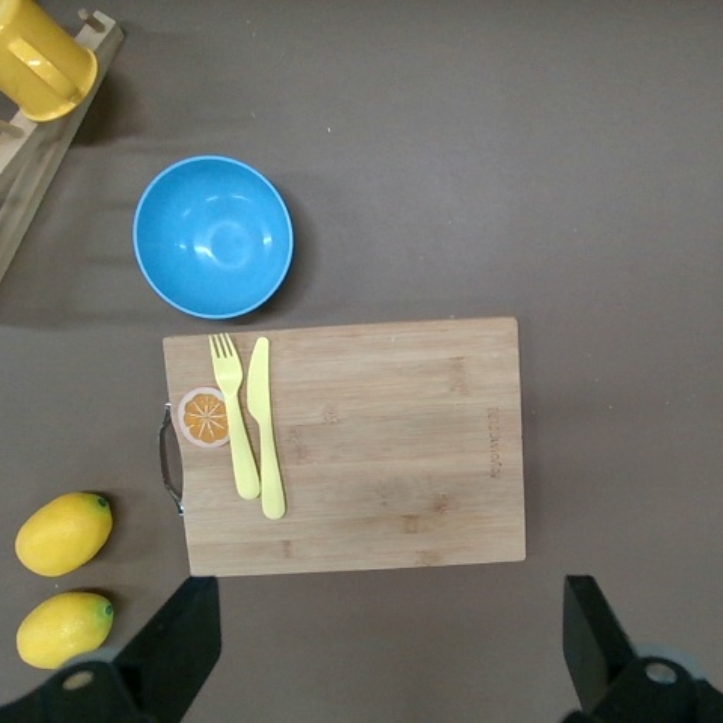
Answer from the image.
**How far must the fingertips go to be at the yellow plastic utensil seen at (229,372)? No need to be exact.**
Around 42 cm to the yellow plastic utensil seen at (229,372).

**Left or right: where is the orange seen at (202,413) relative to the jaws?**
Left for the orange seen at (202,413).

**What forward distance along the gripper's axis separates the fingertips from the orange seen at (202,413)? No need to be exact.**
38 cm more.

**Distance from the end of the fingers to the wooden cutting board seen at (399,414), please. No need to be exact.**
That's about 38 cm.

